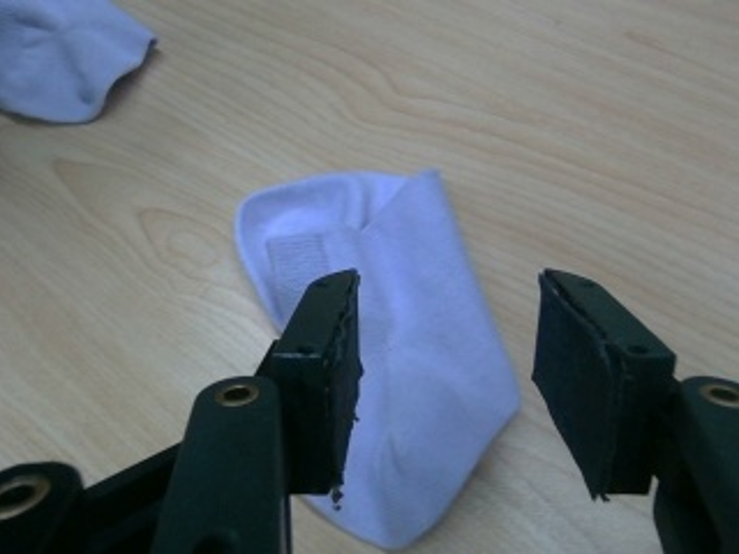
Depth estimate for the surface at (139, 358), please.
17.5 centimetres
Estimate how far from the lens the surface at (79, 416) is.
16.5 centimetres
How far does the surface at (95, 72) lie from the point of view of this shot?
25.1 centimetres
